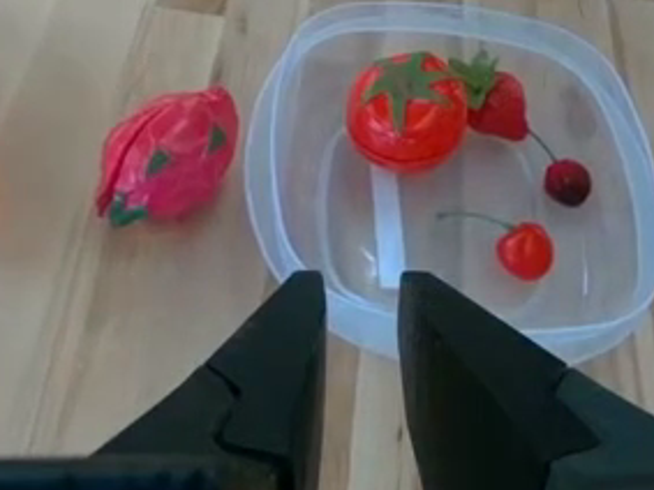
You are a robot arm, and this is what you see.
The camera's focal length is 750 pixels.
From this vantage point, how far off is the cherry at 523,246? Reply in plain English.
Seen from the camera, the cherry at 523,246 lies at a depth of 328 millimetres.

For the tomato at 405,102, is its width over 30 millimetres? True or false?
True

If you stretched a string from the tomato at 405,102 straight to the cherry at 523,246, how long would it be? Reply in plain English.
The direct distance between the tomato at 405,102 and the cherry at 523,246 works out to 82 millimetres.

